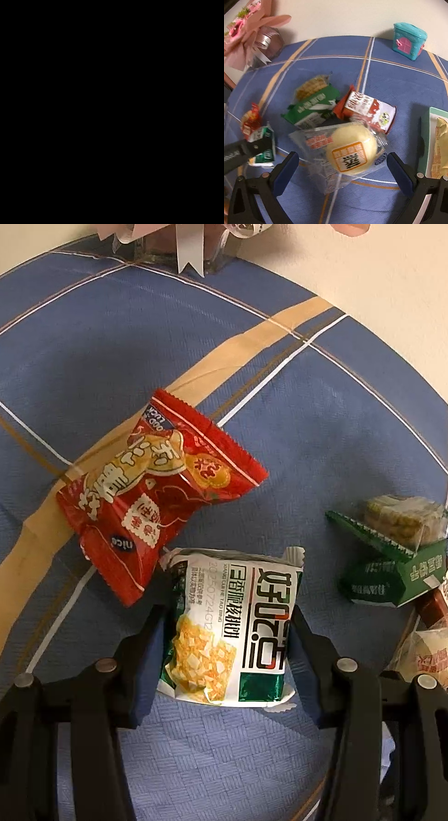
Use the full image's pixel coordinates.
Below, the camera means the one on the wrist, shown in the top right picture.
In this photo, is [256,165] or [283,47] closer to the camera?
[256,165]

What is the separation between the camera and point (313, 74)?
21.6 cm

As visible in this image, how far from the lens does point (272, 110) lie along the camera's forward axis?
0.20 metres

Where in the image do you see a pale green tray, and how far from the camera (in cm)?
(426,138), 9.7 cm

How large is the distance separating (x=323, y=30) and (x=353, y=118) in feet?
1.17

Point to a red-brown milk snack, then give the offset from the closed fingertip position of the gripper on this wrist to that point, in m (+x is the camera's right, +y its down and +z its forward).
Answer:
(366, 110), offset (0.030, -0.050, 0.005)

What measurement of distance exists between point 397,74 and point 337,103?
0.14 metres

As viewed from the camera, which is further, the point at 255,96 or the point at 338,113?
the point at 255,96

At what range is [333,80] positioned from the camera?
7.65 inches

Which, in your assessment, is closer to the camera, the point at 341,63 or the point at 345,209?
the point at 345,209

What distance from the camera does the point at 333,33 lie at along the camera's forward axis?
30.3cm

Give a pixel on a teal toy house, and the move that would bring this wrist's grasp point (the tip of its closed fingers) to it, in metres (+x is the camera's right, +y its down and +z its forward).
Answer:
(409, 41), offset (0.157, -0.217, 0.036)

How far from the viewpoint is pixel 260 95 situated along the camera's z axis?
0.24m

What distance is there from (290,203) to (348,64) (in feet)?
0.92

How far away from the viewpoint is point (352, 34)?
0.952ft

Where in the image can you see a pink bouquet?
(247, 34)

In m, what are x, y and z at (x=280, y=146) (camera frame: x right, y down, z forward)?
(-0.095, 0.056, 0.155)

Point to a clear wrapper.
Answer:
(352, 151)

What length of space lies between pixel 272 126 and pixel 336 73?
16.3 cm

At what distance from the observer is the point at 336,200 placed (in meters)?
0.10

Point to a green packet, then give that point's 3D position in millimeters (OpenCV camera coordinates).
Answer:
(312, 107), at (-29, -6, 129)

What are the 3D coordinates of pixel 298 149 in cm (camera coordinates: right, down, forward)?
(-5.8, 5.6, 14.7)

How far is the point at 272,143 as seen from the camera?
141 mm
